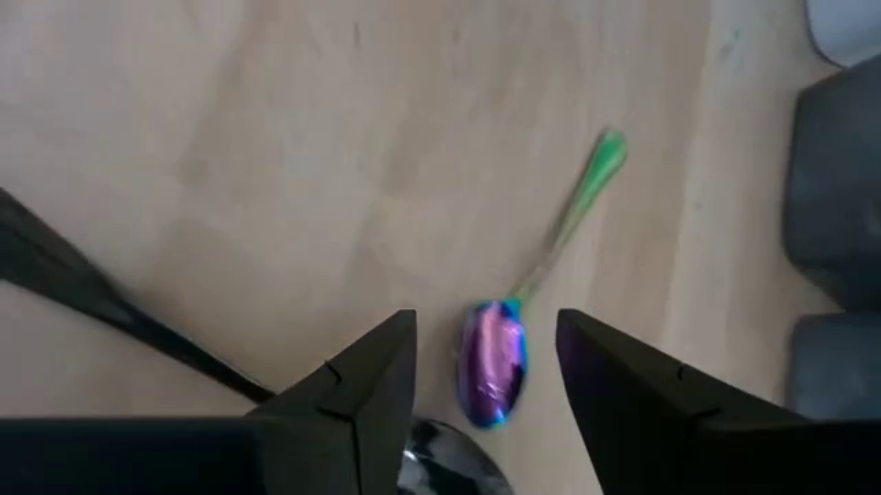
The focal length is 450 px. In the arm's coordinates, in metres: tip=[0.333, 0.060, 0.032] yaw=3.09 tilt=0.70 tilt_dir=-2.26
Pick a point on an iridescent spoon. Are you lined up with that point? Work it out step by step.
Iridescent spoon: pixel (490, 369)
Going straight down, the gripper lands at: (428, 327)
Gap right in the picture ≈ 0.015 m
Gap up in the picture ≈ -0.012 m
Picture right, in the arm's axes = (cos(yaw), sin(yaw)) = (cos(3.09), sin(3.09)) = (-0.999, 0.052)
Picture up, in the arm's axes = (-sin(yaw), cos(yaw)) = (-0.052, -0.999)
Move = gap right · picture right + gap up · picture up = 0.015 · (-0.999, 0.052) + (-0.012) · (-0.052, -0.999) = (-0.014, 0.013) m
Goal = tip + move = (0.333, 0.060) + (-0.014, 0.013) = (0.319, 0.073) m
Distance to move = √((-0.014)² + 0.013²) = 0.019 m
Lined up (within 0.02 m)? 0.019 < 0.02, so yes
